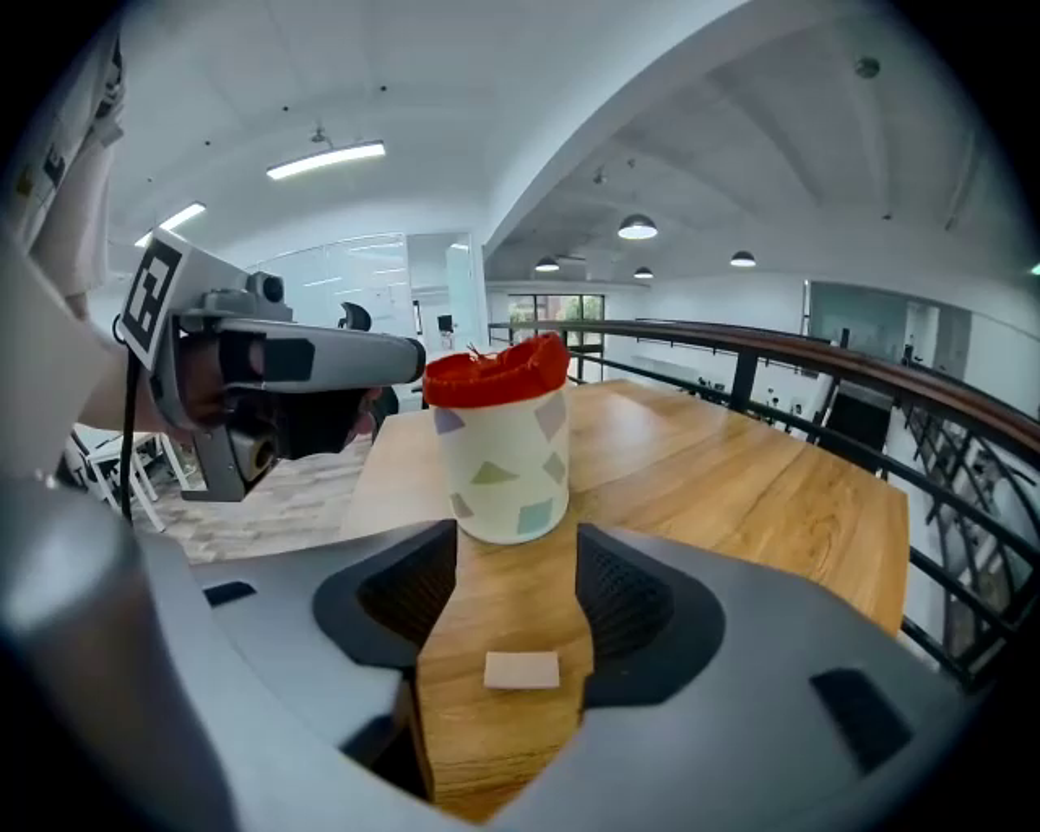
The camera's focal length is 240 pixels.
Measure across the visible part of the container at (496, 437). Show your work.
Physical size ≈ 26.7 cm
Edge pixels: (492, 354), (531, 540)
Size in pixels = √((531 - 492)² + (540 - 354)²) = 190 px
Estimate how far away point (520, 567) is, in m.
0.257
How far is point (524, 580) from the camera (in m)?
0.240
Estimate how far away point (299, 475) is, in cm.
171.1
